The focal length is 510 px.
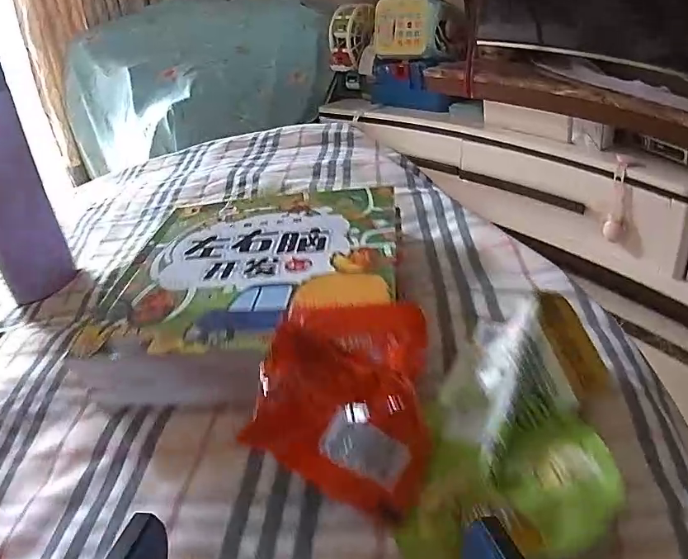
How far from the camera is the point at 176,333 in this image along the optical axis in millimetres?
223

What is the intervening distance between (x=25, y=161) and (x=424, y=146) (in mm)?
1116

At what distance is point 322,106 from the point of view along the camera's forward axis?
63.97 inches

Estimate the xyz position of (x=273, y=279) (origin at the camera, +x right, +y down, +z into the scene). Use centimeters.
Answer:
(-3.5, 0.0, 25.6)

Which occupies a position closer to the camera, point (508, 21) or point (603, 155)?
point (603, 155)

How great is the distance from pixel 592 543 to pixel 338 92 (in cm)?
167.4

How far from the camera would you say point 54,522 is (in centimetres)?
16.8

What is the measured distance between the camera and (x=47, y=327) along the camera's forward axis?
0.998 ft

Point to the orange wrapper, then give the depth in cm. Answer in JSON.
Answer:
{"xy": [343, 412], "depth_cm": 16.2}

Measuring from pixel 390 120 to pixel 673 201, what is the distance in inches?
30.66

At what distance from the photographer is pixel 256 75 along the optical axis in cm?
152.8

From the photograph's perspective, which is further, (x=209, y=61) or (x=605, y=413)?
(x=209, y=61)

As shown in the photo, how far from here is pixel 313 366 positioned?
0.536ft

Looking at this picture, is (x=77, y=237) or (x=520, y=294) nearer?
(x=520, y=294)

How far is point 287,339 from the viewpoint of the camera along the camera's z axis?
6.53 inches

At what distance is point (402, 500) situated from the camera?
15.7 cm

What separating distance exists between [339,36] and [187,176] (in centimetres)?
122.4

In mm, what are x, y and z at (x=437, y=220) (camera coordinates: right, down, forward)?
(63, -42, 342)
